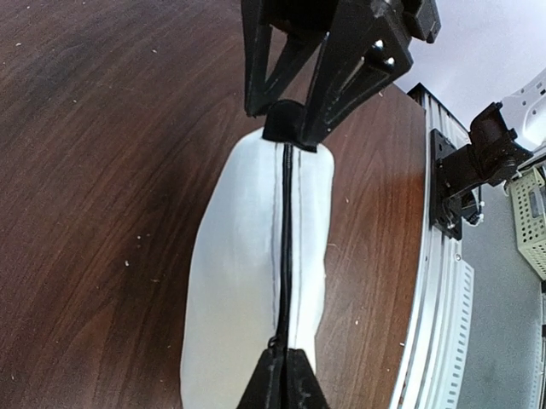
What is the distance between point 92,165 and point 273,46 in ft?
1.003

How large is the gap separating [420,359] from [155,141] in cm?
35.0

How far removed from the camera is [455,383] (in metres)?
0.275

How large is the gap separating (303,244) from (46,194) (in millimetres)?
202

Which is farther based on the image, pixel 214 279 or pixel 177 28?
pixel 177 28

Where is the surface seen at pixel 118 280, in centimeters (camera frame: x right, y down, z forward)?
(-11.7, 4.9, 18.1)

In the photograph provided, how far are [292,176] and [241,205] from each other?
0.092ft

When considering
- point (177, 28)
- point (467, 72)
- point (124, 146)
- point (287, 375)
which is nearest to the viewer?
point (287, 375)

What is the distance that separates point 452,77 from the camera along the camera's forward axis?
1.494ft

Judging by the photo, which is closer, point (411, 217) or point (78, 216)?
point (78, 216)

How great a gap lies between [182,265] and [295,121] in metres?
0.133

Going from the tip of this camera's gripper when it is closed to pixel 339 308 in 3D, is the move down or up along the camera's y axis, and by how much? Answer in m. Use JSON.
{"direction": "down", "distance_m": 0.034}

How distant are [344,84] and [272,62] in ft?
0.955

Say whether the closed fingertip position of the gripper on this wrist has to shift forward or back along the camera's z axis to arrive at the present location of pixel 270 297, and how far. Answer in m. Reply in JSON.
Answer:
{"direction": "forward", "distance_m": 0.018}

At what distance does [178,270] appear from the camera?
0.667 ft

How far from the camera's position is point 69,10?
23.2cm

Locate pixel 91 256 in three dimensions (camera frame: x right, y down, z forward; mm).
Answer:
(-138, 31, 178)

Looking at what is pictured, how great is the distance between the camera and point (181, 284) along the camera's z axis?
200 mm

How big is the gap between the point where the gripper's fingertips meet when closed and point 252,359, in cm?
1.9

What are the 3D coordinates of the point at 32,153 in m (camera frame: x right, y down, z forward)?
(-0.208, -0.050, 0.176)

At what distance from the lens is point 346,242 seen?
10.97 inches

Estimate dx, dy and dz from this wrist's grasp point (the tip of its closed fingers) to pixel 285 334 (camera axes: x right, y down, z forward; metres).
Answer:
(0.001, -0.010, 0.002)

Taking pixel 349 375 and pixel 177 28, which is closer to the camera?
pixel 349 375

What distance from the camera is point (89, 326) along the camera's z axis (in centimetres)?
16.0

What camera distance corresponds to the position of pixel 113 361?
0.159 meters

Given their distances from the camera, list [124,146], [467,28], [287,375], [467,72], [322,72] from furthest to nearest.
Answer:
1. [467,72]
2. [467,28]
3. [124,146]
4. [322,72]
5. [287,375]

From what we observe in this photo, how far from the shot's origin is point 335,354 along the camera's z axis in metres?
0.231
